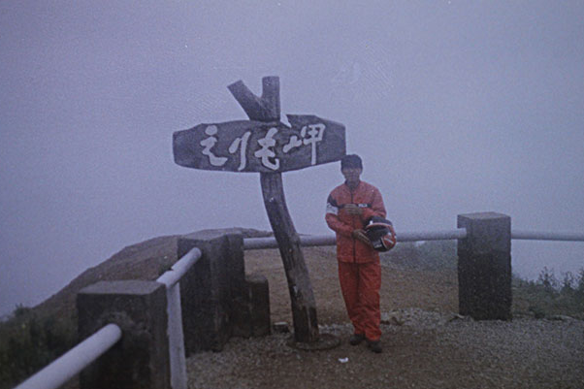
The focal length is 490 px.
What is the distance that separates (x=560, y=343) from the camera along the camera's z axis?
4.27m

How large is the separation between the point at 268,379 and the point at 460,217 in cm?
265

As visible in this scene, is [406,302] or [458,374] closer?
[458,374]

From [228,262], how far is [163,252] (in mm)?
3395

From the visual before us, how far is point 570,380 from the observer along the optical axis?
138 inches

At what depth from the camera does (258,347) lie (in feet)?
13.4

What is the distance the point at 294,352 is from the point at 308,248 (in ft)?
16.4

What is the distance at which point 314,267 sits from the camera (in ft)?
24.9

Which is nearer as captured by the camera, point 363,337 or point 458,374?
point 458,374

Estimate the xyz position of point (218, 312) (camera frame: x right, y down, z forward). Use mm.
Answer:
(-586, 947, 3940)

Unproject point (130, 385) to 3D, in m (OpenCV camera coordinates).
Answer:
(-0.77, 0.91, 2.35)

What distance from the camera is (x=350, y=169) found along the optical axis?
417 centimetres

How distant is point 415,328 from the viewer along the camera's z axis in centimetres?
467

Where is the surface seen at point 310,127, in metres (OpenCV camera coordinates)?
(0.16, -0.57, 4.16)

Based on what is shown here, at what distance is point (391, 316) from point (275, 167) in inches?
81.2

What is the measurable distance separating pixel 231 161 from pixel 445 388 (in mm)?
2344

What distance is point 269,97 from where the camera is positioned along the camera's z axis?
13.4ft

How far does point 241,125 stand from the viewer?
13.4 ft

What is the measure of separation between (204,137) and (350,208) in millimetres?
1357

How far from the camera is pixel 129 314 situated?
7.64 feet

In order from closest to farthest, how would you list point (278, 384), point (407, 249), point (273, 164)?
point (278, 384) < point (273, 164) < point (407, 249)

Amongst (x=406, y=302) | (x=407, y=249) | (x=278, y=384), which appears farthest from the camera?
(x=407, y=249)
